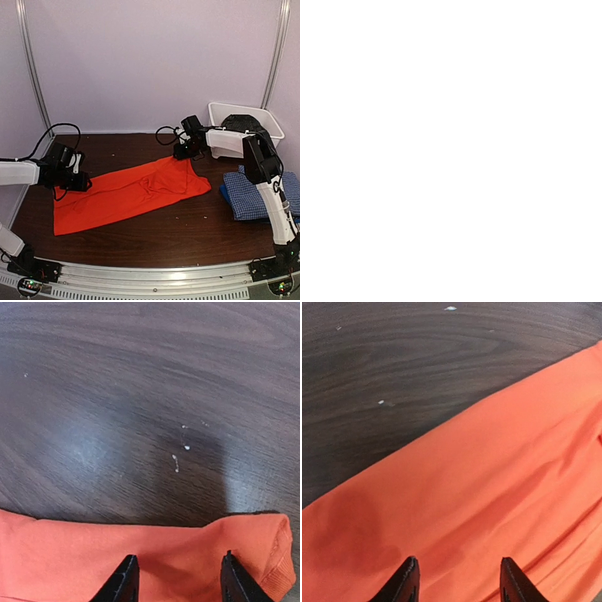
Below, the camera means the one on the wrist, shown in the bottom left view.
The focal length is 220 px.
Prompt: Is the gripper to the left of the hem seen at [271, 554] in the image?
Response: yes

